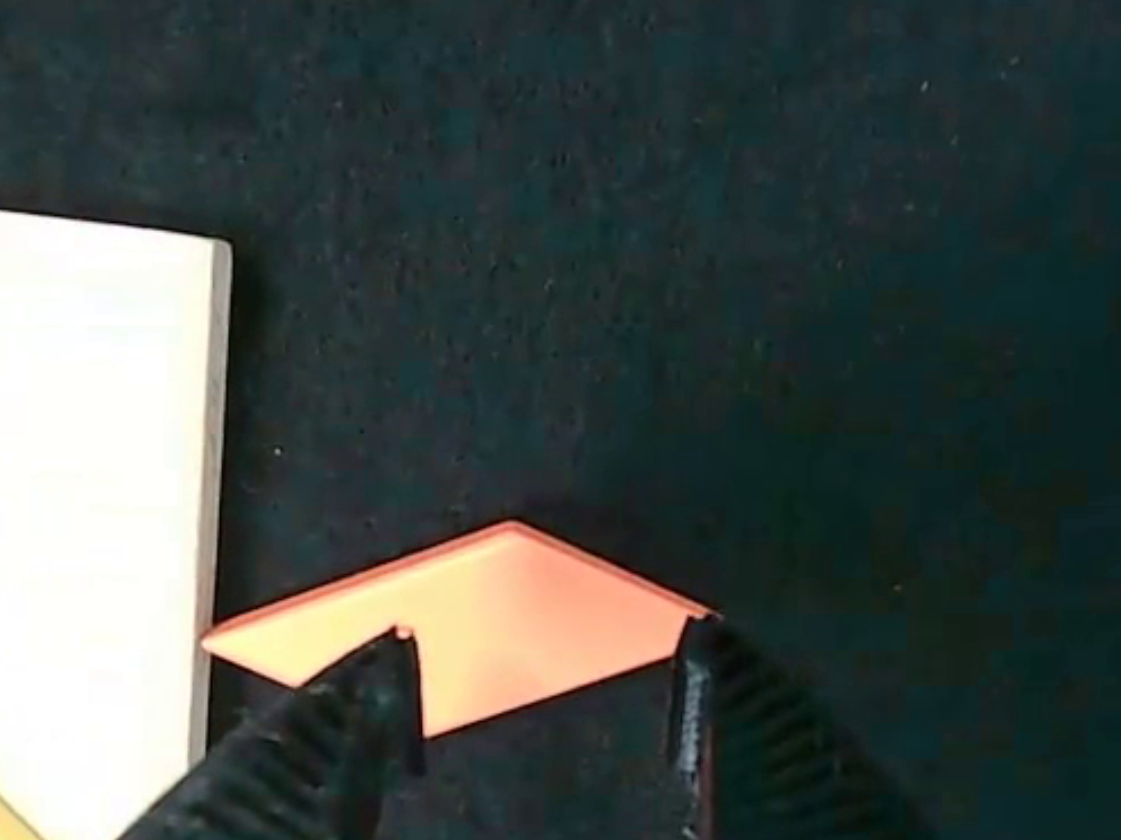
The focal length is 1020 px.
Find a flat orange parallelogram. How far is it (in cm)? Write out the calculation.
Location: (489, 592)
Edge pixels: (429, 549), (487, 718)
Span in pixels = sqrt((487 - 429)^2 + (718 - 549)^2) = 179 px
Real span: about 2.7 cm
Distance from the camera = focal length * real span / span in pixels = 1020 * 2.7 / 179 = 15.4 cm
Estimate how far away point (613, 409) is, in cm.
14.6
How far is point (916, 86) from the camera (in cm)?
13.5
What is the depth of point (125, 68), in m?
0.135
